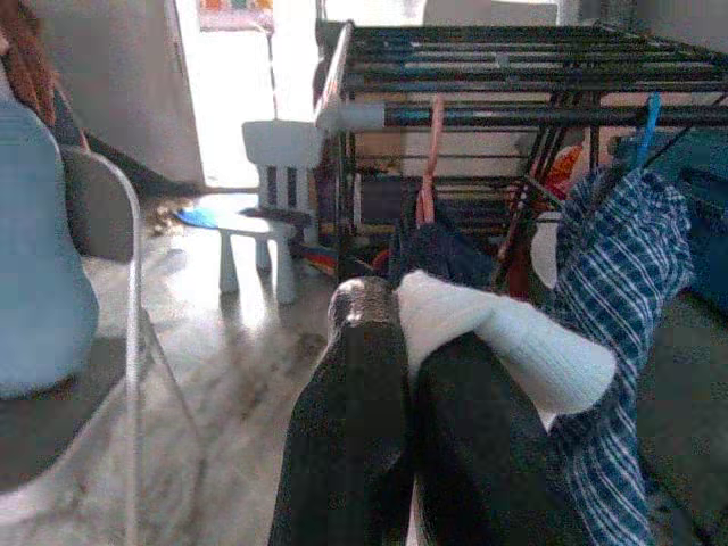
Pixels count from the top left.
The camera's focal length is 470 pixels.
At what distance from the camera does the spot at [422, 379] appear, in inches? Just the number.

2.6

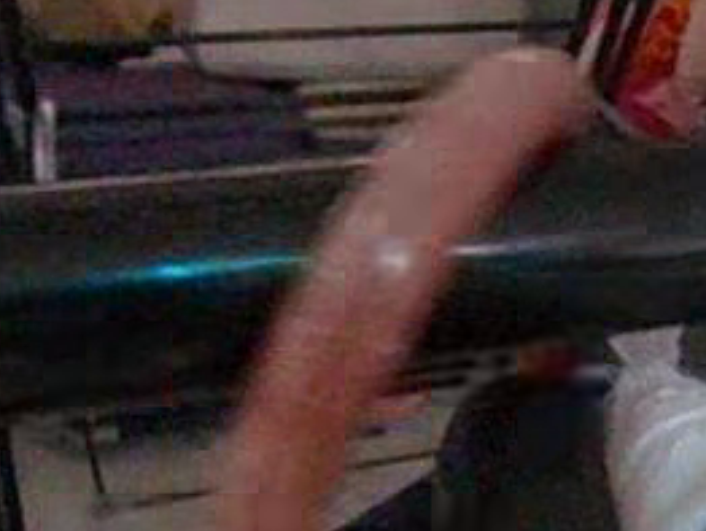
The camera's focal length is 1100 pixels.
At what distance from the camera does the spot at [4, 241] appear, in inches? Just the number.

3.7

